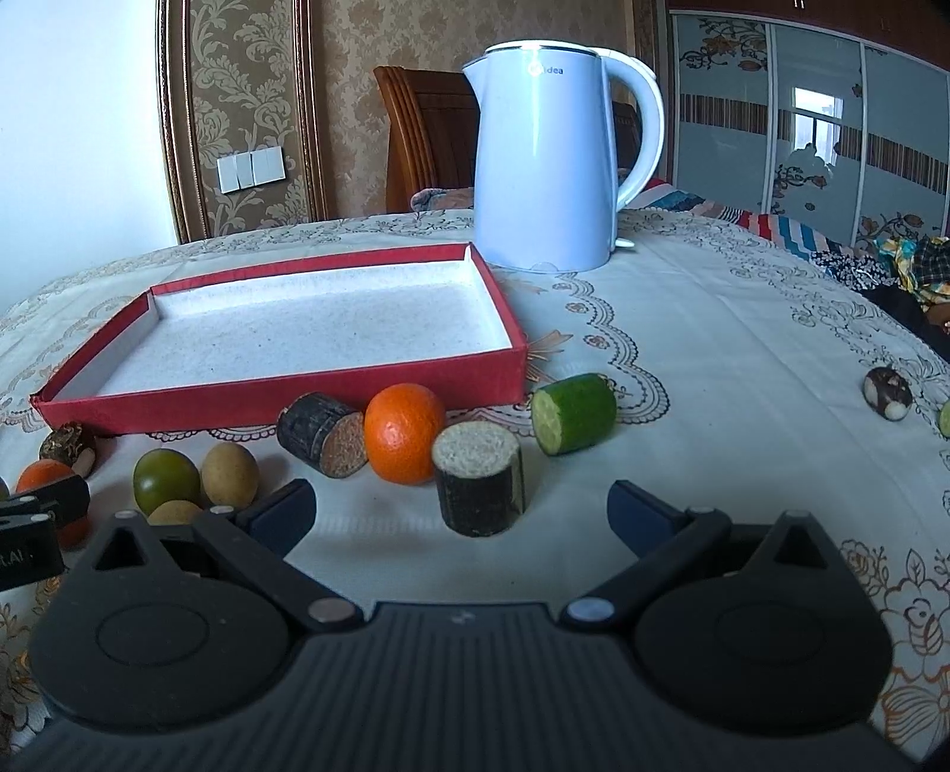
The camera's distance to the cucumber slice at 572,411 comes out to 19.2 cm.
Side to side, the width of the cucumber slice at 572,411 is about 4.1 cm.
Along the camera's viewing axis, the white electric kettle is 39.9 cm out.
